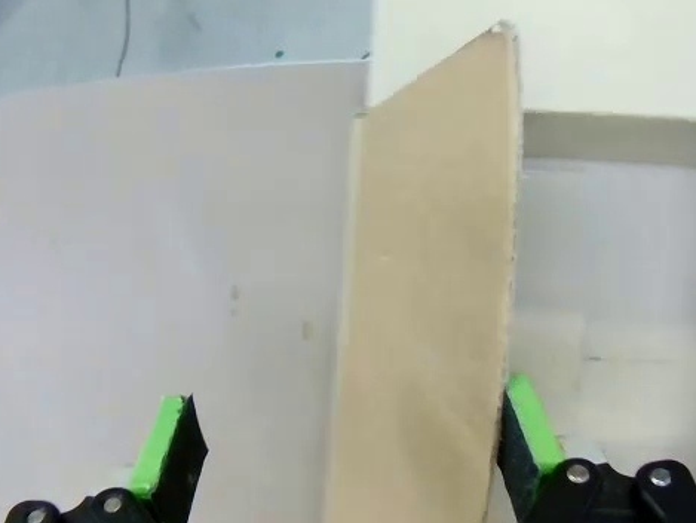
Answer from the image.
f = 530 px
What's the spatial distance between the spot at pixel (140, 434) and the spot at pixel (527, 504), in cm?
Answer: 36.0 centimeters
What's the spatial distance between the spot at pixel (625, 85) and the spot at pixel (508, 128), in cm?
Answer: 14.8 centimeters
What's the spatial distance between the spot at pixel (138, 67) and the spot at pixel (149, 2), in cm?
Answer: 21.9 centimeters
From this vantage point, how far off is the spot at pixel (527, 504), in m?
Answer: 0.104 meters
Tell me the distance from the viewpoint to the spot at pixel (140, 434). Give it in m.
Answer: 0.388 meters
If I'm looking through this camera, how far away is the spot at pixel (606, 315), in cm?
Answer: 30.8 centimeters
